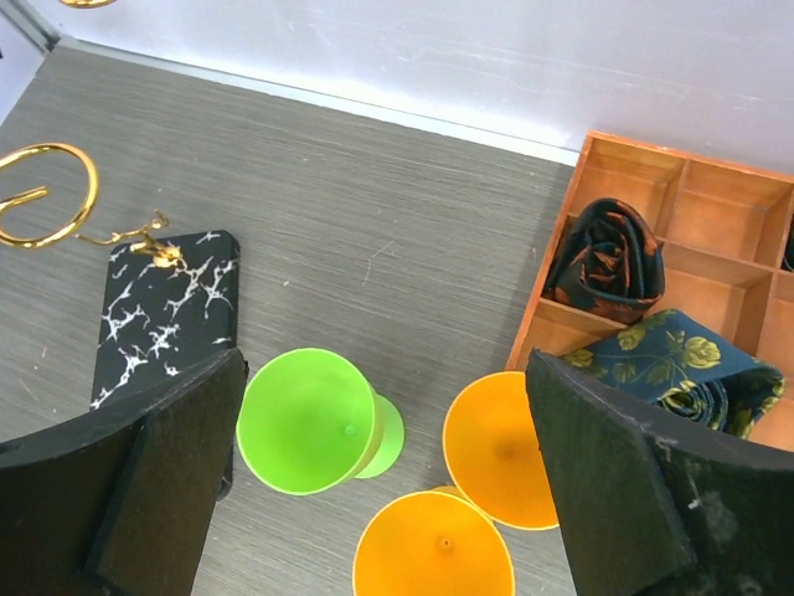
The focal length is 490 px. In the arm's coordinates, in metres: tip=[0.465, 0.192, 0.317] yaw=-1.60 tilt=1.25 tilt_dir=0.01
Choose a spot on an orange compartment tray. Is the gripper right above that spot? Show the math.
Orange compartment tray: pixel (717, 214)
Going straight down, the gripper lands at: (433, 448)
Gap right in the image ≈ 0.272 m
Gap up in the image ≈ 0.202 m
Image right, in the arm's axes = (cos(yaw), sin(yaw)) = (cos(-1.60), sin(-1.60)) = (-0.029, -1.000)
Image up, in the arm's axes = (-sin(yaw), cos(yaw)) = (1.000, -0.029)
Move = gap right × image right + gap up × image up = 0.272 × (-0.029, -1.000) + 0.202 × (1.000, -0.029) = (0.194, -0.278) m
Target = tip + move = (0.465, 0.192) + (0.194, -0.278) = (0.659, -0.086) m
Distance to move = √(0.194² + (-0.278)²) = 0.339 m
Lined up (within 0.02 m)? 0.339 ≥ 0.02, so no
